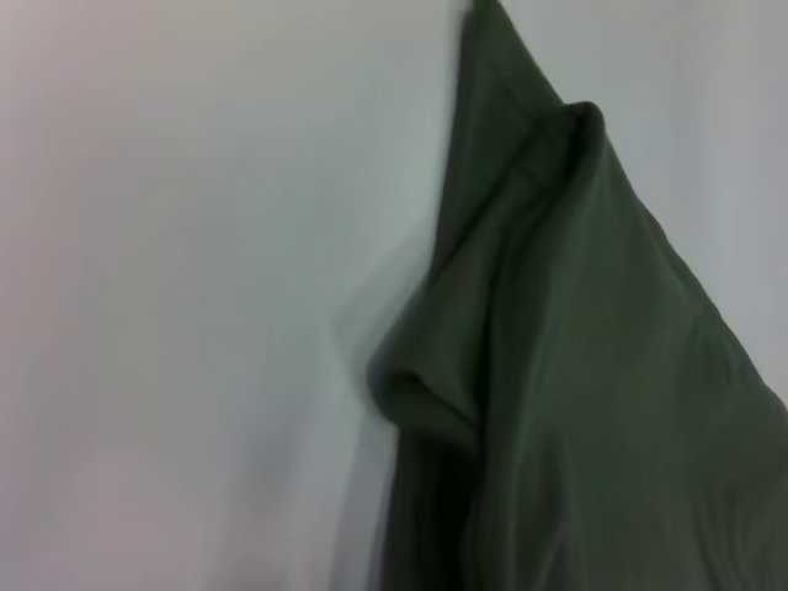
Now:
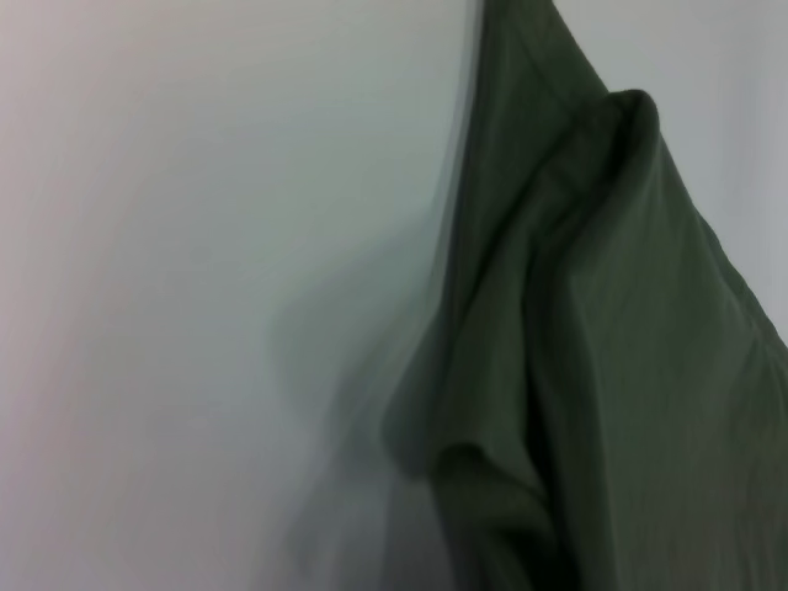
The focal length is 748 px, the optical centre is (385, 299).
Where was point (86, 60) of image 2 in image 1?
[190, 87]
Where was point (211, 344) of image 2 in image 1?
[276, 297]
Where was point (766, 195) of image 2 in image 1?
[704, 191]
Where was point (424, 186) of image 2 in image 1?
[422, 180]
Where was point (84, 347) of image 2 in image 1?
[195, 295]
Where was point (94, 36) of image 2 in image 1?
[194, 69]
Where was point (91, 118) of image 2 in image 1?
[194, 129]
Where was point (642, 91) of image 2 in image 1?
[591, 103]
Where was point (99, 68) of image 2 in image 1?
[198, 92]
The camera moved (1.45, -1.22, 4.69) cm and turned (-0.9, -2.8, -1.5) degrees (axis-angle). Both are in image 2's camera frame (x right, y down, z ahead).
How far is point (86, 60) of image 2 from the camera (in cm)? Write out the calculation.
Match in image 1: (190, 87)
Lens distortion: small
Without the rotation = (190, 87) rotated by (0.9, 2.8, 1.5) degrees = (233, 72)
Parallax in x = 233 - 86 = 147 px
Pixels from centre = 233 - 385 = -152 px
Depth = (focal length · move right - pixels from centre · move ahead) / parallax = (748 · 1.45 - (-152) · 4.69) / 147 = (1084.6 - (-712.88)) / 147 = 1797.48 / 147 = 12.2 cm
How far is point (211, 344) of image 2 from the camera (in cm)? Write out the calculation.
Match in image 1: (276, 297)
Lens distortion: small
Without the rotation = (276, 297) rotated by (0.9, 2.8, 1.5) degrees = (313, 283)
Parallax in x = 313 - 211 = 102 px
Pixels from centre = 313 - 385 = -72 px
Depth = (focal length · move right - pixels from centre · move ahead) / parallax = (748 · 1.45 - (-72) · 4.69) / 102 = (1084.6 - (-337.68)) / 102 = 1422.28 / 102 = 13.9 cm
